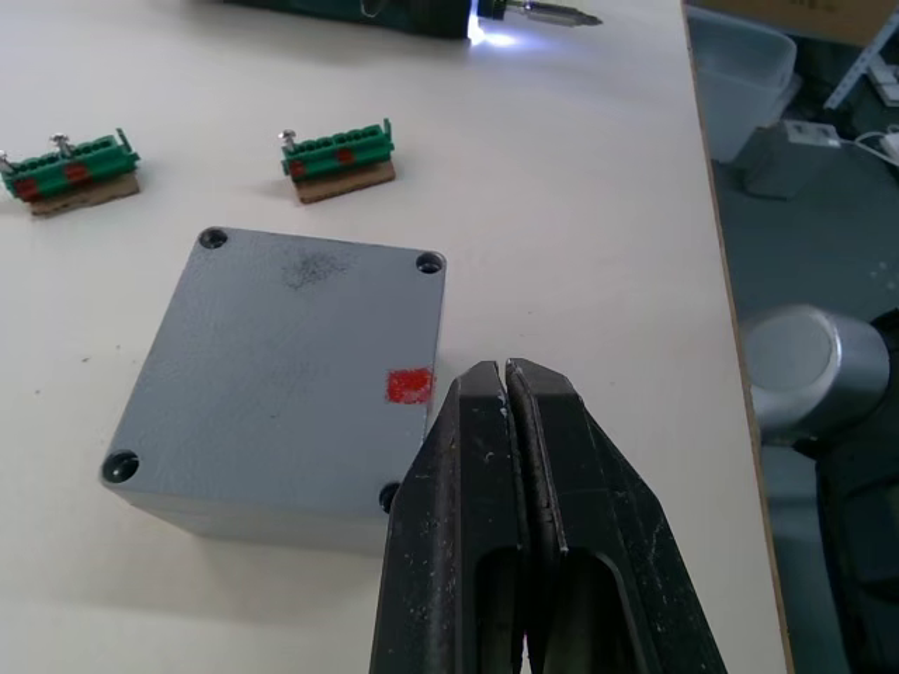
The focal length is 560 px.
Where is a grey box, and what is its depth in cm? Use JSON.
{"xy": [276, 410], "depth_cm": 13.0}
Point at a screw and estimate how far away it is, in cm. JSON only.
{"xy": [288, 134], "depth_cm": 22.1}
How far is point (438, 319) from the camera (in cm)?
14.7
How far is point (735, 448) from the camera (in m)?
0.20
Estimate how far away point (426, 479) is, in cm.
6.6
